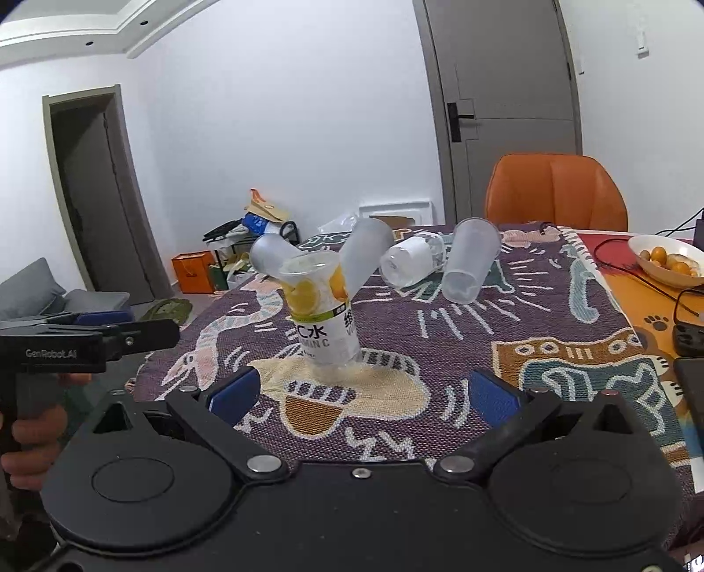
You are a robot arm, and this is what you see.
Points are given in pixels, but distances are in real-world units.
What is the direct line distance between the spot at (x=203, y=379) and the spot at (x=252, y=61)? About 216.1 cm apart.
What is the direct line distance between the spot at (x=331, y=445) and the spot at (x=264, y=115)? About 214.6 cm apart.
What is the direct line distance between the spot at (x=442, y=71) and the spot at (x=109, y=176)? About 273.6 cm apart.
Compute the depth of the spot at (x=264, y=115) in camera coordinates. Approximately 186.4 cm.
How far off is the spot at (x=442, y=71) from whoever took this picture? Its depth is about 148.3 cm.
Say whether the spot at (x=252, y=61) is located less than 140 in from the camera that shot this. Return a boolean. true
